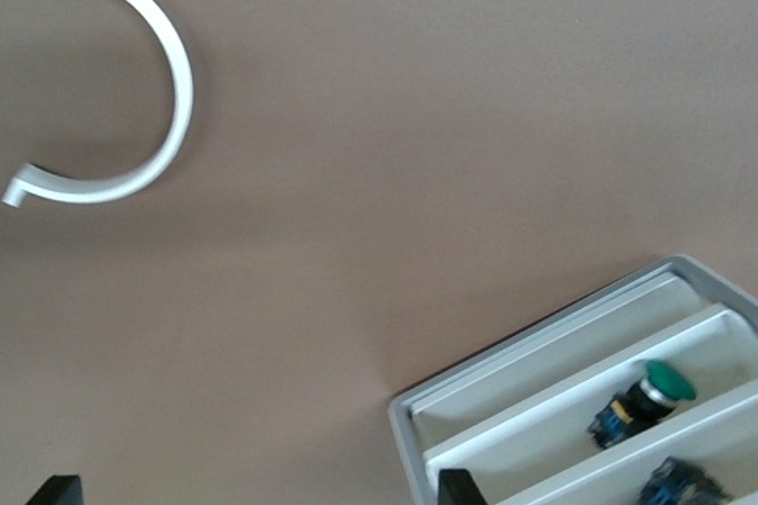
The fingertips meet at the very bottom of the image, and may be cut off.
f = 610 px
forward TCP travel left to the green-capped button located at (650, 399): 11in
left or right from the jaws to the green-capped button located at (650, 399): right
